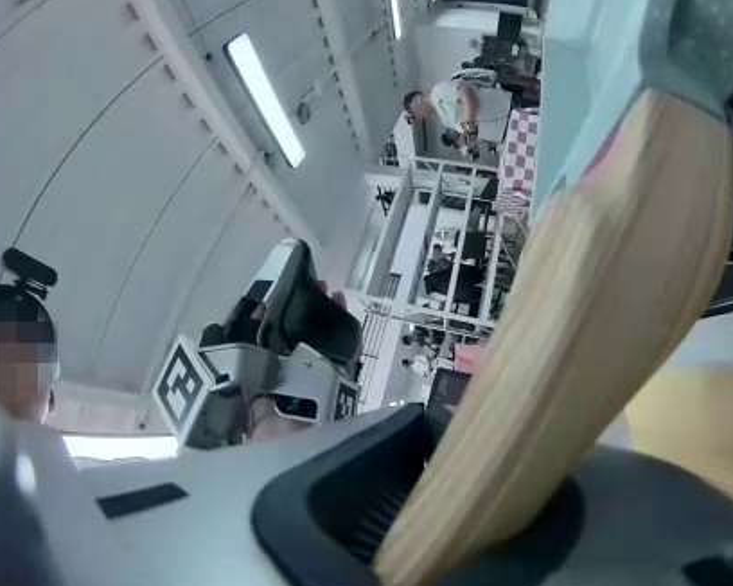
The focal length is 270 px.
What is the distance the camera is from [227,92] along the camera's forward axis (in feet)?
6.052

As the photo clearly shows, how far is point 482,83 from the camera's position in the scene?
1697mm

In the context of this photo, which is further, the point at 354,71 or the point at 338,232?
the point at 338,232

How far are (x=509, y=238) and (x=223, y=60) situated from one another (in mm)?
3592

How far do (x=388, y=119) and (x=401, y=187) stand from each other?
8.181ft

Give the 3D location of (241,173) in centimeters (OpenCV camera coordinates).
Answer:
(-116.9, -105.8, 231.1)

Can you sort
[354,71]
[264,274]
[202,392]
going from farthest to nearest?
[354,71]
[264,274]
[202,392]

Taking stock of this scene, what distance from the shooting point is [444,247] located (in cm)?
400.1

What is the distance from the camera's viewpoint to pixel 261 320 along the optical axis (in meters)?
0.224

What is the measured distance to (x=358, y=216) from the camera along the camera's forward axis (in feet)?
15.598

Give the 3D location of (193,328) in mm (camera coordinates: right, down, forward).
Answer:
(-1524, 314, 2267)

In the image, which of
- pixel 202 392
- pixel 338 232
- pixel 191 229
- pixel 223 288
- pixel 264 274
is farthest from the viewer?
pixel 338 232

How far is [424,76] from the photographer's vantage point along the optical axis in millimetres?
4799

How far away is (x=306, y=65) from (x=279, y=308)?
3.479m

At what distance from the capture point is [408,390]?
174.64 inches

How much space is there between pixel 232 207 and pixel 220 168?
14.77 inches

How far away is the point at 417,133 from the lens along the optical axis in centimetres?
475.0

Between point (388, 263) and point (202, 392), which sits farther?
point (388, 263)

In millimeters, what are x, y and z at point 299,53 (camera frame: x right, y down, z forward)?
(-845, -2527, 2331)

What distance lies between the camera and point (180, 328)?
214.6 centimetres

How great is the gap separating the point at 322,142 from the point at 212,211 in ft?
6.033

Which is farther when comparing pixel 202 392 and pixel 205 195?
pixel 205 195

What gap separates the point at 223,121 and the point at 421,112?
5.321 ft
